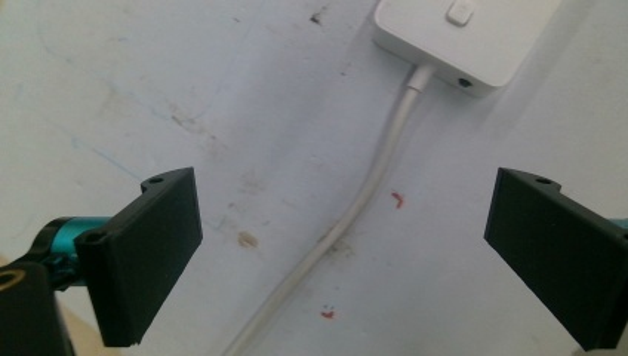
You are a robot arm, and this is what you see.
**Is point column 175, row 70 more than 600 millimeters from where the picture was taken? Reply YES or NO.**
NO.

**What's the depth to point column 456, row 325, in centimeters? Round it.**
21

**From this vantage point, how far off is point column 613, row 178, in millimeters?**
194

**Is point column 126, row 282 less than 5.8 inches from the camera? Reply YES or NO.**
YES.

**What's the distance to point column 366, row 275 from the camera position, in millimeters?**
223

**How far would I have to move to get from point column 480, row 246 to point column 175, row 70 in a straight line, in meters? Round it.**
0.25

